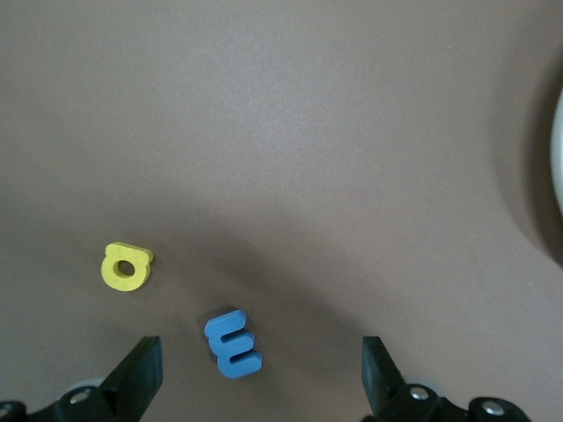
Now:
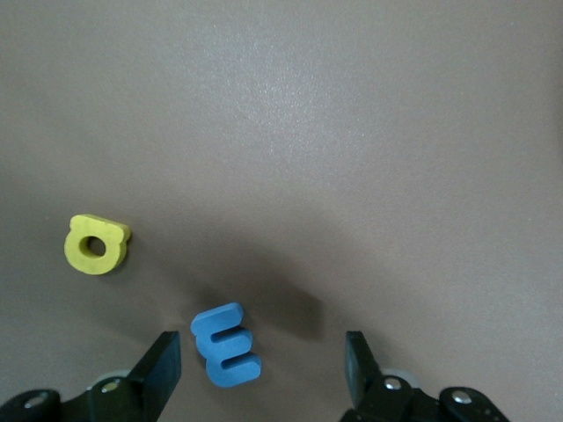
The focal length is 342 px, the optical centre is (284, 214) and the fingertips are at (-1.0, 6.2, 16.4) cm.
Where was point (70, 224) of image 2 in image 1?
[106, 251]
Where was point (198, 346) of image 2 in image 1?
[210, 346]
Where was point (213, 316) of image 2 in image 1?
[222, 322]
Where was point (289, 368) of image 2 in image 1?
[285, 361]
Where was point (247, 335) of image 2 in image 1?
[250, 336]
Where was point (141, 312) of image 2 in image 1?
[164, 320]
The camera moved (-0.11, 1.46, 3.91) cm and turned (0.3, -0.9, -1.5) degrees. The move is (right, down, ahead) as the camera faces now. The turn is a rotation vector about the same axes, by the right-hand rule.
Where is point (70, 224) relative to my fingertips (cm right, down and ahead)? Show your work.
In image 1: (106, 251)
Lens distortion: small
Corrected for the turn = (106, 251) rotated by (-0.3, 0.9, 1.5) degrees = (112, 248)
Disparity in x = 112 - 70 = 42 px
Pixels from centre = 112 - 284 = -172 px
Depth = (focal length * move right - pixels from centre * move ahead) / disparity = (342 * (-0.11) - (-172) * 3.91) / 42 = (-37.62 - (-672.52)) / 42 = 634.9 / 42 = 15.1 cm
Right of the camera = (x - centre x) * depth / focal length = (70 - 284) * 15.1 / 342 = -9.4 cm
Down from the camera = (y - centre y) * depth / focal length = (224 - 214) * 15.1 / 342 = 0.4 cm
Offset = (right, down, depth) - fingertips = (-9.4, 0.4, 15.1) - (-1.0, 6.2, 16.4) = (-8.4, -5.8, -1.3) cm
Between the fingers? no
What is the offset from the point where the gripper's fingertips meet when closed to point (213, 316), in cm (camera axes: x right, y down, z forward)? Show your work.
In image 1: (222, 322)
Lens distortion: small
Corrected for the turn = (222, 322) rotated by (-0.3, 0.9, 1.5) degrees = (225, 322)
Disparity in x = 225 - 213 = 12 px
Pixels from centre = 225 - 284 = -59 px
Depth = (focal length * move right - pixels from centre * move ahead) / disparity = (342 * (-0.11) - (-59) * 3.91) / 12 = (-37.62 - (-230.69)) / 12 = 193.07 / 12 = 16.1 cm
Right of the camera = (x - centre x) * depth / focal length = (213 - 284) * 16.1 / 342 = -3.3 cm
Down from the camera = (y - centre y) * depth / focal length = (316 - 214) * 16.1 / 342 = 4.8 cm
Offset = (right, down, depth) - fingertips = (-3.3, 4.8, 16.1) - (-1.0, 6.2, 16.4) = (-2.3, -1.4, -0.3) cm
Between the fingers? maybe
